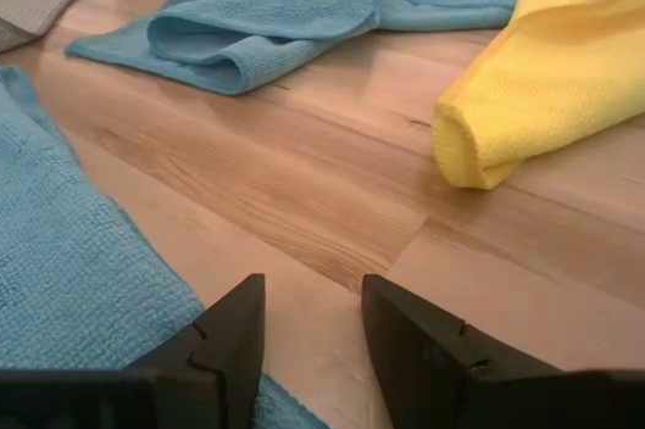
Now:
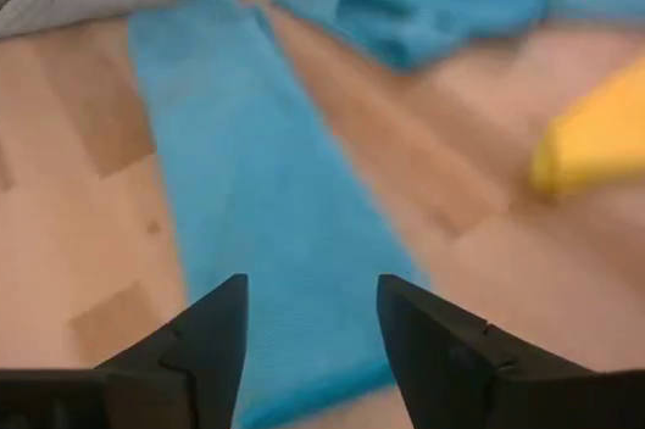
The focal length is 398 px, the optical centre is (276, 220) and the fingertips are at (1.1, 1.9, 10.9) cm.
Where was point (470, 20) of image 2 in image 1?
[307, 31]
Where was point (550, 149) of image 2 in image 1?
[456, 122]
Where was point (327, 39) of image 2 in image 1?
[143, 79]
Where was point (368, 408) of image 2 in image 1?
out of view
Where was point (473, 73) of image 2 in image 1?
[328, 89]
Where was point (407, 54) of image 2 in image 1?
[243, 71]
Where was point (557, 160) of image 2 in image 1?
[470, 136]
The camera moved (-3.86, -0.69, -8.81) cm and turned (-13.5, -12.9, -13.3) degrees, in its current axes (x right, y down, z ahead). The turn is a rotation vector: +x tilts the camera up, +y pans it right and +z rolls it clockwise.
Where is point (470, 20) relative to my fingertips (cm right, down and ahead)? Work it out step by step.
In image 1: (307, 31)
Lens distortion: small
With the camera's turn undone = (307, 31) rotated by (13.5, 12.9, 13.3) degrees = (480, -91)
Disparity in y = -91 - 20 = -111 px
Pixels from centre = -91 - 220 = -311 px
Depth = (focal length * move down - pixels from centre * move ahead) / disparity = (398 * (-0.69) - (-311) * (-8.81)) / (-111) = (-274.62 - 2739.91) / (-111) = -3014.53 / (-111) = 27.2 cm
Right of the camera: about 13.4 cm
Down from the camera: about -13.9 cm
Offset = (right, down, depth) - fingertips = (13.4, -13.9, 27.2) - (1.1, 1.9, 10.9) = (12.3, -15.8, 16.3) cm
If I closed now, would that point be between the fingertips? no
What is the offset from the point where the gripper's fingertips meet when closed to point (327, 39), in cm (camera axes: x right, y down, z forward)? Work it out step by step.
In image 1: (143, 79)
Lens distortion: small
With the camera's turn undone = (143, 79) rotated by (13.5, 12.9, 13.3) degrees = (276, -49)
Disparity in y = -49 - 39 = -88 px
Pixels from centre = -49 - 220 = -269 px
Depth = (focal length * move down - pixels from centre * move ahead) / disparity = (398 * (-0.69) - (-269) * (-8.81)) / (-88) = (-274.62 - 2369.89) / (-88) = -2644.51 / (-88) = 30.1 cm
Right of the camera = (x - centre x) * depth / focal length = (327 - 276) * 30.1 / 398 = 3.9 cm
Down from the camera = (y - centre y) * depth / focal length = (39 - 220) * 30.1 / 398 = -13.7 cm
Offset = (right, down, depth) - fingertips = (3.9, -13.7, 30.1) - (1.1, 1.9, 10.9) = (2.8, -15.6, 19.2) cm
If I closed now, would that point be between the fingertips? no
